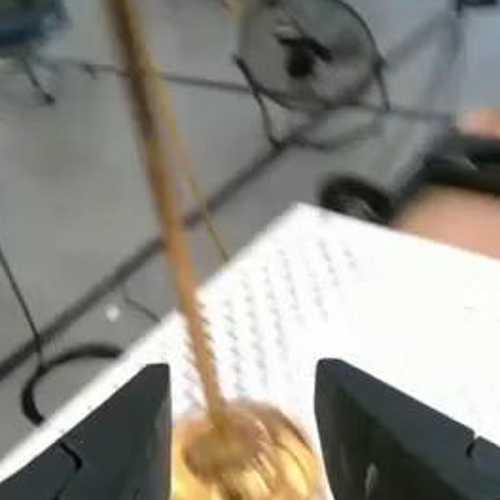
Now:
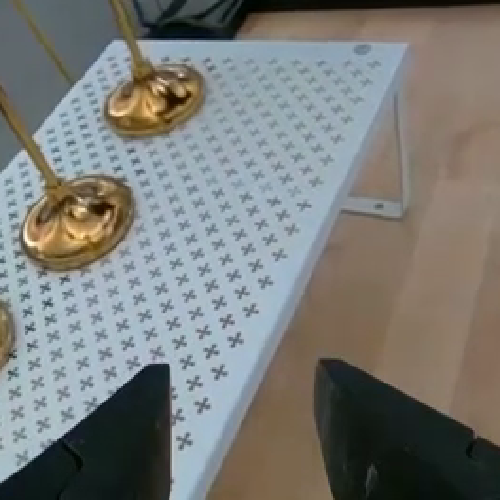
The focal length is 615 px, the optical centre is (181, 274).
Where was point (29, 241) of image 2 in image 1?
hidden
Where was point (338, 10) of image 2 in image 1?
out of view
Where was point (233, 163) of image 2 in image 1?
hidden
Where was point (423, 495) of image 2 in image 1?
on the gripper
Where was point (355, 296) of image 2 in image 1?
out of view
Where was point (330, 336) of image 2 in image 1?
out of view
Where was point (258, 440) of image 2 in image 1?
out of view
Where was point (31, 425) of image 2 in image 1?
out of view
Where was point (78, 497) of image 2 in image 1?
on the gripper
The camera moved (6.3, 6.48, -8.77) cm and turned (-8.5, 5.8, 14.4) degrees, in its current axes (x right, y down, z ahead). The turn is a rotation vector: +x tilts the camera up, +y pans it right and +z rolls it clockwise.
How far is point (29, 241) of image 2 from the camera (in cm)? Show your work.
Same point in image 1: hidden, so can't triangulate
Depth by eye ≈ 33.4 cm
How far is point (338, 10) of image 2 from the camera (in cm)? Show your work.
Same point in image 1: out of view, so can't triangulate
Depth by eye ≈ 64.3 cm
